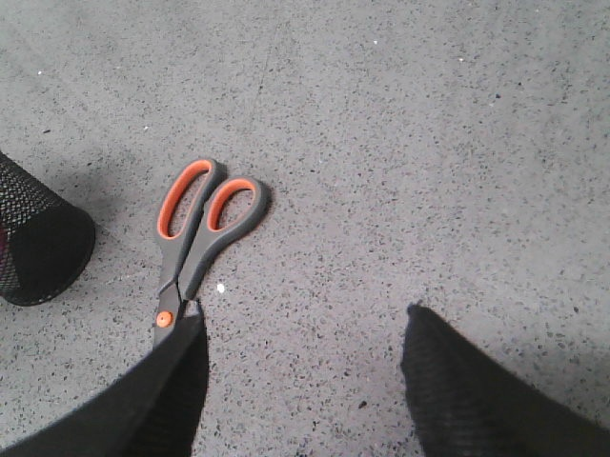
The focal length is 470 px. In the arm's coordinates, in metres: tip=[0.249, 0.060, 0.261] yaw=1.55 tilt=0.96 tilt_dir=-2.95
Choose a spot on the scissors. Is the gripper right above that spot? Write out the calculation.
Scissors: pixel (189, 251)
Going straight down, the gripper lands at: (398, 431)
Error right in the picture ≈ -0.121 m
Error up in the picture ≈ 0.115 m
Picture right, in the arm's axes = (cos(yaw), sin(yaw)) = (cos(1.55), sin(1.55)) = (0.021, 1.000)
Picture up, in the arm's axes = (-sin(yaw), cos(yaw)) = (-1.000, 0.021)
Move = error right × picture right + error up × picture up = -0.121 × (0.021, 1.000) + 0.115 × (-1.000, 0.021) = (-0.118, -0.119) m
New position = tip + move = (0.249, 0.060) + (-0.118, -0.119) = (0.131, -0.059) m
Length of the move = √((-0.118)² + (-0.119)²) = 0.168 m
Lined up (within 0.02 m)? 0.168 ≥ 0.02, so no
